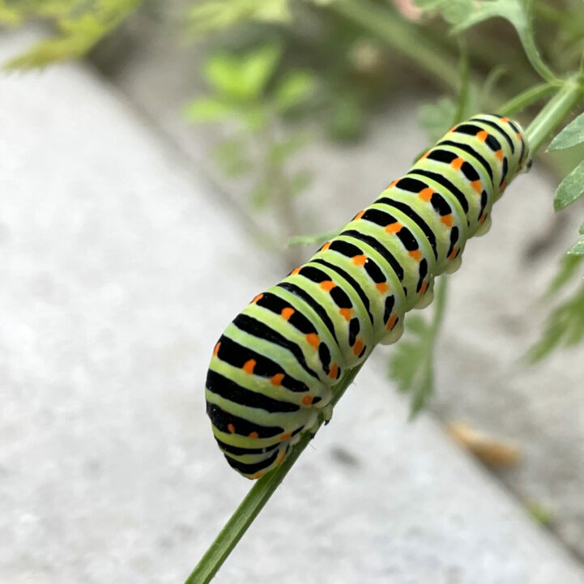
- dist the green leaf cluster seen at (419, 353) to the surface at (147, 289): 0.047 m
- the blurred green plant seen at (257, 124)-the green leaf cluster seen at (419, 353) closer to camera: the green leaf cluster
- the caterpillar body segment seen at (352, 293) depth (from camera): 0.099 m
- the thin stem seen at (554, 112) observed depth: 0.107 m
